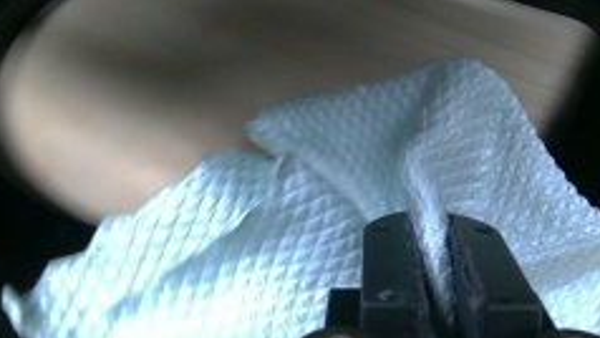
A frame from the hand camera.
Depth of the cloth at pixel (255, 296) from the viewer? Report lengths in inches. 3.9
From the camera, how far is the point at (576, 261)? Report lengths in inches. 3.9
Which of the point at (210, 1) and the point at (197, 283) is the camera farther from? point at (210, 1)
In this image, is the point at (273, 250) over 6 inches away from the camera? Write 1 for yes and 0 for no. 0
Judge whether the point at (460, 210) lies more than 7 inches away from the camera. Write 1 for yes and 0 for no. 0
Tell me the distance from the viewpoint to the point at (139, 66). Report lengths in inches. 7.9
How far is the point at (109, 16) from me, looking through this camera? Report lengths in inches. 8.7
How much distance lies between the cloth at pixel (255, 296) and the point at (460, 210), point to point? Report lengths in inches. 1.6
